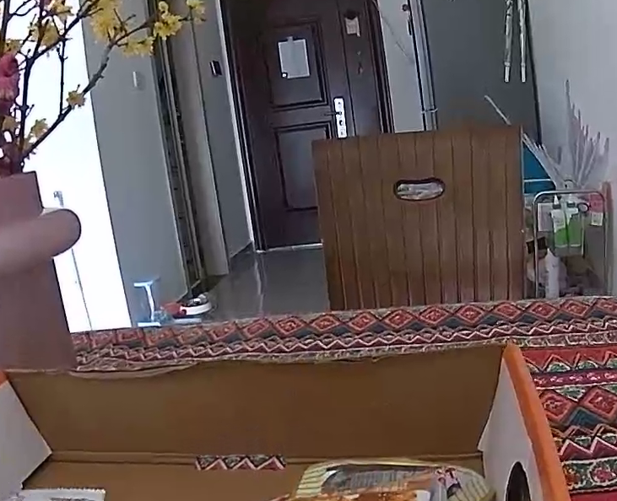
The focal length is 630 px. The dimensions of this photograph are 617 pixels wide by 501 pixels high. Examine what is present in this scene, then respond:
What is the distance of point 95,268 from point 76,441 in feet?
8.557

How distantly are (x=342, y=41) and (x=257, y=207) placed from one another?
56.91 inches

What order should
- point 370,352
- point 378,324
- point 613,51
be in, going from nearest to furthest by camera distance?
point 370,352, point 378,324, point 613,51

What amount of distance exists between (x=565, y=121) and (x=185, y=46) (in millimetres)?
2523

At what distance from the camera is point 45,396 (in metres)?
0.379

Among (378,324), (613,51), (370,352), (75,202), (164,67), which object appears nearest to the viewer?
(370,352)

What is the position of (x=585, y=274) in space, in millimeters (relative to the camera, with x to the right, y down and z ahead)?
(897, 52, 1907)

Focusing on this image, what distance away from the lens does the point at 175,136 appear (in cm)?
364.9

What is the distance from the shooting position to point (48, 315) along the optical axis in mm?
521

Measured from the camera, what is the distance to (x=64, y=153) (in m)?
2.745

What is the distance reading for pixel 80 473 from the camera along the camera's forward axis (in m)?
0.367

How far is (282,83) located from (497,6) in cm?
223.2

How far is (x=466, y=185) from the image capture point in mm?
1124

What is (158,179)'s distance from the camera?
3.349m

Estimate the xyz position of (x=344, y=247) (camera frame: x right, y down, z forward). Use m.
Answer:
(0.068, -0.006, 1.182)

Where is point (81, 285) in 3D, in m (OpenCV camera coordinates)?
(-1.084, 0.143, 2.874)

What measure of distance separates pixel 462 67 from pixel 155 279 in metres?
1.864

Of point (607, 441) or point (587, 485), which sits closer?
point (587, 485)

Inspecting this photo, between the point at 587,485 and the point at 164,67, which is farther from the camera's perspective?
the point at 164,67

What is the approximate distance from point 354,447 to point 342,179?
87.6 cm

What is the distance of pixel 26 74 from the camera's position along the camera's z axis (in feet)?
1.536

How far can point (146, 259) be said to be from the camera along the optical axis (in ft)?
10.254

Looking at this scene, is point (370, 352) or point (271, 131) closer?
point (370, 352)
